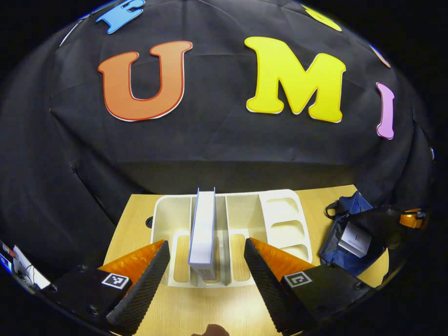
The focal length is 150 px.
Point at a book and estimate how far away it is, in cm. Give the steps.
Location: (203, 233)
Opposite edges: (190, 235), (215, 235)
Size in the image = 215 − 190 = 25 px
Actual size ≈ 3.3 cm
Distance = focal length × actual size ÷ size in the image = 150 × 3.3 ÷ 25 = 19.8 cm
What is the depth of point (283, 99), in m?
0.32
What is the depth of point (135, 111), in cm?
33.7
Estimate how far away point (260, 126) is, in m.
0.38
